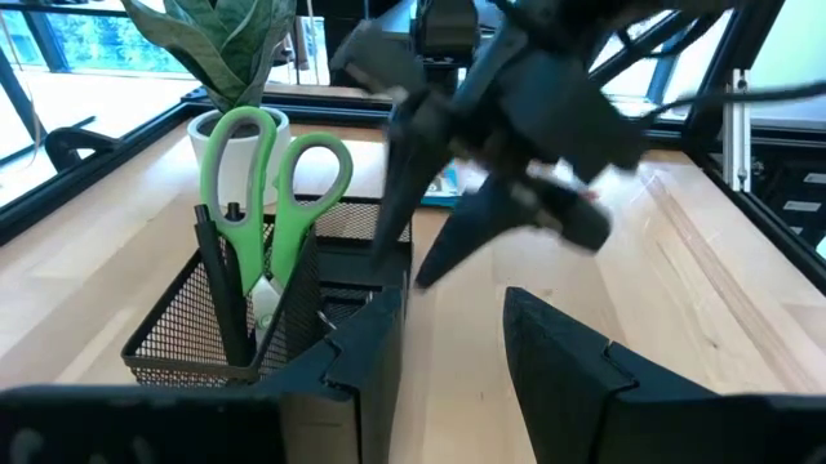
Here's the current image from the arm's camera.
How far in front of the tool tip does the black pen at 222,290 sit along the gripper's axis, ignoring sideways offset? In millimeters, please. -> approximately 85 millimeters
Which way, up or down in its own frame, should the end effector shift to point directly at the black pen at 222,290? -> down
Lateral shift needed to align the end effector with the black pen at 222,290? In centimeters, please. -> 10.5 centimeters left
